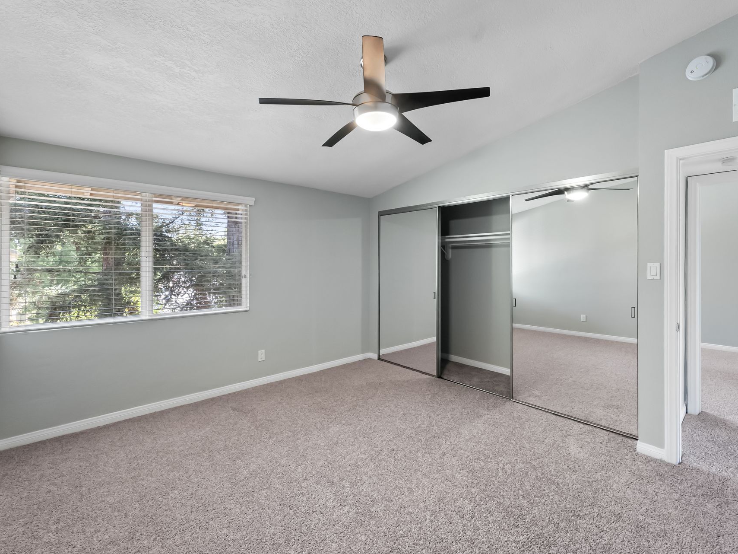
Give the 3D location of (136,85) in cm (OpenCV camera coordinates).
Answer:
(-143, -118, 217)

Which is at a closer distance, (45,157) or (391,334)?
(45,157)

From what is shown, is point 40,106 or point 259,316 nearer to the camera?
point 40,106

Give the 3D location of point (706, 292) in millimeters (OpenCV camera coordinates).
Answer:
(5019, 234, 4803)

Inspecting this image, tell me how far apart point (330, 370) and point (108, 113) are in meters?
3.36

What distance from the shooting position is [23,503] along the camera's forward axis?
81.9 inches

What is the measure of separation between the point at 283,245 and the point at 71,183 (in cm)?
192

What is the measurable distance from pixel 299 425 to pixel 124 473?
1.20m

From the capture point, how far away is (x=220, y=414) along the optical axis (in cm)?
323

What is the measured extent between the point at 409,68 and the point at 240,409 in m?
3.24

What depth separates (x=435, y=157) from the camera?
3741 millimetres

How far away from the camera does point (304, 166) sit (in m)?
3.66

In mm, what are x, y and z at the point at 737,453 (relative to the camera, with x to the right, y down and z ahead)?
(2672, 1273, 2331)

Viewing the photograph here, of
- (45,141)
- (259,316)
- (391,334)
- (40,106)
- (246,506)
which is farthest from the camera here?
(391,334)

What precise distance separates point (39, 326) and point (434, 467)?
3.22 m

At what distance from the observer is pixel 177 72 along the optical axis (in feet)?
6.86

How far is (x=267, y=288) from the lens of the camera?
4.04 metres

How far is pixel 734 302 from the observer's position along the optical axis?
4.54 meters

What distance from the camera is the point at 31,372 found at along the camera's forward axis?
9.09 ft

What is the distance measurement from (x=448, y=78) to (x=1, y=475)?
4026 mm

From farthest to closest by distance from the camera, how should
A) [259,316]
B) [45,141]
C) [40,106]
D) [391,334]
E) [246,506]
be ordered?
[391,334] → [259,316] → [45,141] → [40,106] → [246,506]

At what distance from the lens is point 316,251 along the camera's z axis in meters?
4.44
